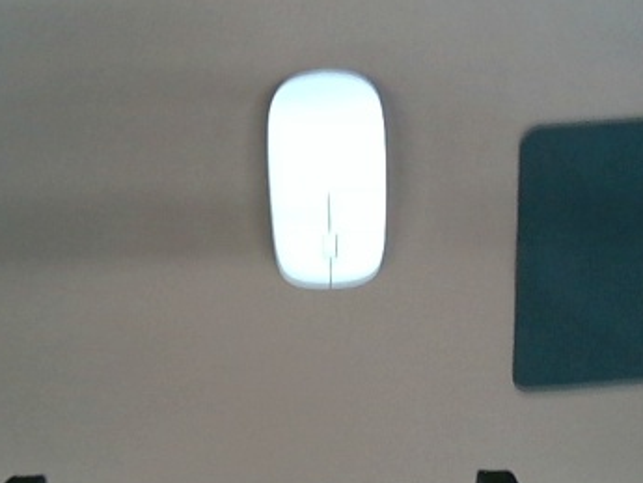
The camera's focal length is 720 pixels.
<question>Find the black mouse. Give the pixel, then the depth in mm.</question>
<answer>I can't answer that: there isn't a black mouse in the photo.</answer>
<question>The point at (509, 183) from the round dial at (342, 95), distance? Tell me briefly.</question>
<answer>This photo doesn't show any round dial.</answer>
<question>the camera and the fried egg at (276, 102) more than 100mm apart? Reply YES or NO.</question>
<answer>The camera can't see the fried egg from here.</answer>
